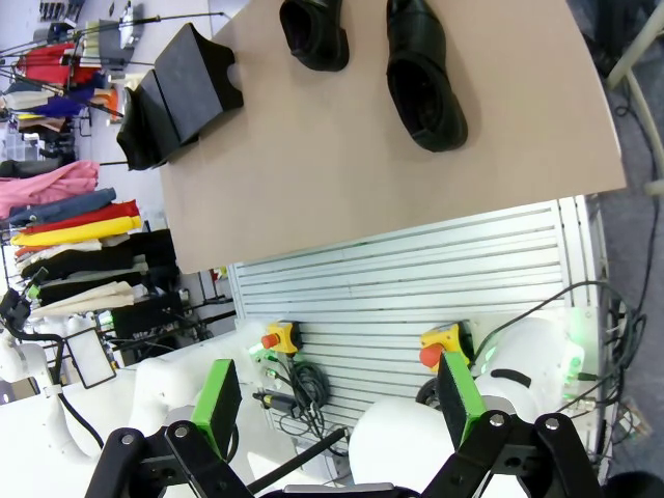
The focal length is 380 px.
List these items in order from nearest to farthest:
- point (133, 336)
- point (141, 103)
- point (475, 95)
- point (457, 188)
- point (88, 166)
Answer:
point (475, 95), point (457, 188), point (141, 103), point (88, 166), point (133, 336)

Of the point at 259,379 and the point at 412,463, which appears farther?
the point at 259,379

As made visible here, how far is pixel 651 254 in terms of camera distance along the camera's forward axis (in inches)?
36.49

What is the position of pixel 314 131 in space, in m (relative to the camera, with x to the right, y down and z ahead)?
(-0.030, -0.231, 0.674)

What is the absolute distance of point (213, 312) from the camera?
9.758ft

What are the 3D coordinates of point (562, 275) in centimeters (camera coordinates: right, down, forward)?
(38.4, 3.2, 54.5)

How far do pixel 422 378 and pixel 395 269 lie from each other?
0.815ft

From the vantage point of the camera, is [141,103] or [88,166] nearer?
[141,103]

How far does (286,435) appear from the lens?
47.01 inches

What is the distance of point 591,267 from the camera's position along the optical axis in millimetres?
508

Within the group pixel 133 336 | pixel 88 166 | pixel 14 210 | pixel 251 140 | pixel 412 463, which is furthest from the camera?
pixel 133 336

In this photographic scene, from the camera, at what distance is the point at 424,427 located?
347 millimetres

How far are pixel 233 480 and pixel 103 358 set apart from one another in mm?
1246

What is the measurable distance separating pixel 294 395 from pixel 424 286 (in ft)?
1.923

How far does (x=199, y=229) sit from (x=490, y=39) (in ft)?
2.872

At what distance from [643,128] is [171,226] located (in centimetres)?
159.9

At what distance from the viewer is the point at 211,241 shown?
99.9 centimetres

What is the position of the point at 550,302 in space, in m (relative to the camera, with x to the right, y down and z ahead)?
(0.371, 0.078, 0.563)

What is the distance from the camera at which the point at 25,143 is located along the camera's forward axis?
4360 mm

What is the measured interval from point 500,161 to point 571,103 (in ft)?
0.424

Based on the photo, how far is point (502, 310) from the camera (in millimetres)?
630

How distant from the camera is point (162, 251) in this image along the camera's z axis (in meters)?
2.142

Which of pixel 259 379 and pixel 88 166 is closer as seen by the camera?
pixel 259 379
